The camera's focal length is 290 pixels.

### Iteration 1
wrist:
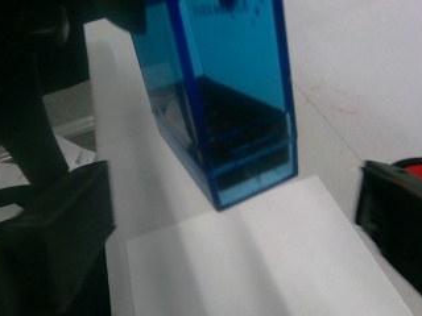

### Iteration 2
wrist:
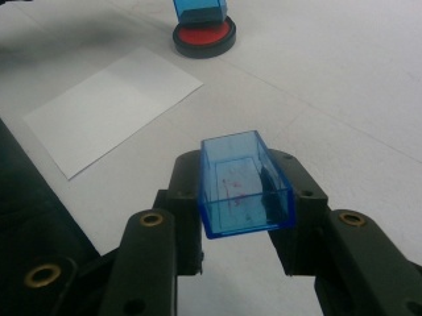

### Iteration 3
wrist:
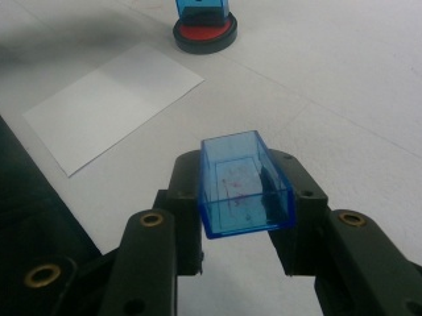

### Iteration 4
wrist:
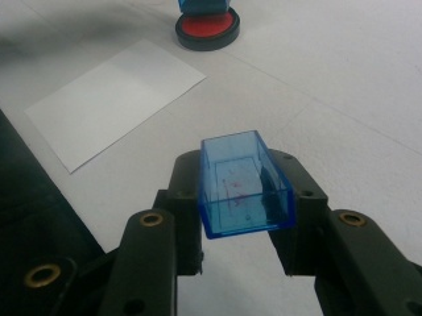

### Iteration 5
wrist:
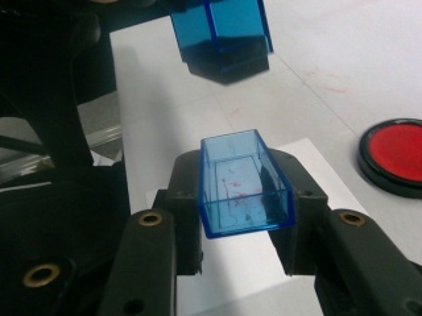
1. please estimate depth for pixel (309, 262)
Measured from the camera, pixel (309, 262) is 3.2 in away.
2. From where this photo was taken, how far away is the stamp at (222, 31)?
The z-distance from the camera to the stamp at (222, 31) is 3.8 in.
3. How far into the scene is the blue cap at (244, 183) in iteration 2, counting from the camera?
From the lens, the blue cap at (244, 183) in iteration 2 is about 3.3 in away.
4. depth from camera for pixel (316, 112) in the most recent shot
Relative to the camera, pixel (316, 112) in the most recent shot sits at a depth of 10.6 in.
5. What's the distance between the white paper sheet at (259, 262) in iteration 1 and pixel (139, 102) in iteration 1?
The actual distance between the white paper sheet at (259, 262) in iteration 1 and pixel (139, 102) in iteration 1 is close to 7.7 in.
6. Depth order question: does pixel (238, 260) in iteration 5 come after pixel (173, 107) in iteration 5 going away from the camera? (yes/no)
No
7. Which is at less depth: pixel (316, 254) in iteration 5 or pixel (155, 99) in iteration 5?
Between pixel (316, 254) in iteration 5 and pixel (155, 99) in iteration 5, the one closer to the camera is pixel (316, 254) in iteration 5.
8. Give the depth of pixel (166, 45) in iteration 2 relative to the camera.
From the lens, pixel (166, 45) in iteration 2 is about 12.6 in away.
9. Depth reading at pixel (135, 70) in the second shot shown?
The camera is separated from pixel (135, 70) in the second shot shown by 11.8 in.
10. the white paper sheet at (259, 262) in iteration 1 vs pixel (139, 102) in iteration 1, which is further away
Of the white paper sheet at (259, 262) in iteration 1 and pixel (139, 102) in iteration 1, the more distant from the viewpoint is pixel (139, 102) in iteration 1.
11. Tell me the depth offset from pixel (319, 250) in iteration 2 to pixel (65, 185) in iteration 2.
From the camera, pixel (65, 185) in iteration 2 is more distant than pixel (319, 250) in iteration 2 by 5.9 in.
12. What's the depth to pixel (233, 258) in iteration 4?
Measured from the camera, pixel (233, 258) in iteration 4 is 7.0 in away.
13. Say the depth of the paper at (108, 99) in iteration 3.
Along the camera's viewing axis, the paper at (108, 99) in iteration 3 is 10.8 in out.
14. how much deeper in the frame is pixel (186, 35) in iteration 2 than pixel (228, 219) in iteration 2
Compared with pixel (228, 219) in iteration 2, pixel (186, 35) in iteration 2 is farther from the lens by 9.0 in.
